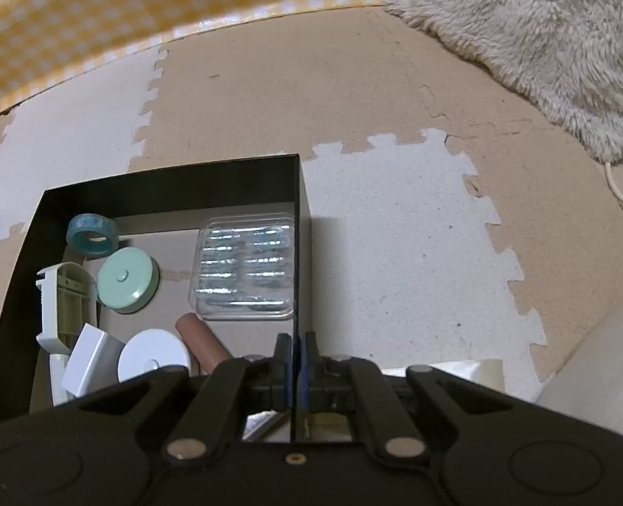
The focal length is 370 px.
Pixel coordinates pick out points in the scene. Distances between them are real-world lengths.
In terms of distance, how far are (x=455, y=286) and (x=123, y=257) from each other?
9.24 inches

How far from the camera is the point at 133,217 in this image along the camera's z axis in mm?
256

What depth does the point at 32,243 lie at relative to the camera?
0.692 feet

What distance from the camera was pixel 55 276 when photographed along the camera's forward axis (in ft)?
0.649

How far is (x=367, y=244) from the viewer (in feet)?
0.829

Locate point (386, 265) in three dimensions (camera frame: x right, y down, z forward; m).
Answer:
(0.050, 0.008, 0.244)

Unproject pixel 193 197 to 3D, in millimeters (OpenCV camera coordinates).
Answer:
(-80, -38, 242)

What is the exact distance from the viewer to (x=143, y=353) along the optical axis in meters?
0.207

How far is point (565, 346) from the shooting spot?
0.201 meters

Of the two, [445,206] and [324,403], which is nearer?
[324,403]

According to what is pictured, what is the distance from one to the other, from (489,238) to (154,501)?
0.847 feet

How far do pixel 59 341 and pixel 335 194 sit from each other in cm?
21.9

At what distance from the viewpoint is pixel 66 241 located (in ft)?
0.818

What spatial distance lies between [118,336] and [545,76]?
0.429 m

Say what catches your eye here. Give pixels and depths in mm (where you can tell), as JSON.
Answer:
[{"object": "white plastic holder", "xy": [62, 302], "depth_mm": 201}, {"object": "clear blister pack", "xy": [247, 267]}, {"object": "foam mat floor", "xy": [390, 253], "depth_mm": 248}, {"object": "black box", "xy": [171, 182], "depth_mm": 227}, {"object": "mint round case", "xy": [127, 281], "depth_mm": 240}, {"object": "brown tube", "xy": [201, 343], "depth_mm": 208}]

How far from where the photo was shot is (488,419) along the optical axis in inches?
2.45

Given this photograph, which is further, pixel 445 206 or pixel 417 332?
pixel 445 206

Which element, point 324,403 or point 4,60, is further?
point 4,60
